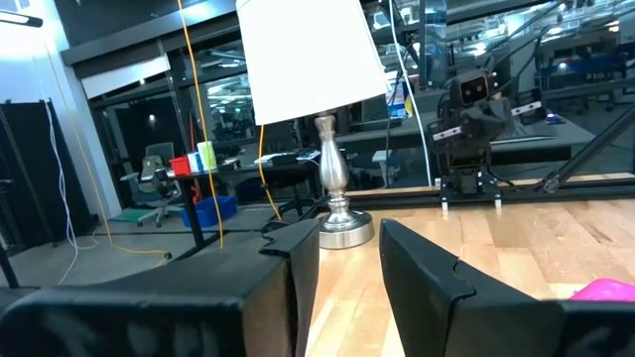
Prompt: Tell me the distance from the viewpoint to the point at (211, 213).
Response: 359.2 centimeters

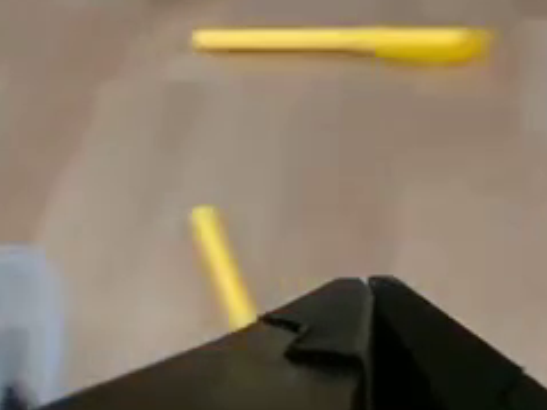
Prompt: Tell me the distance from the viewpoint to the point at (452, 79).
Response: 32.8 centimeters

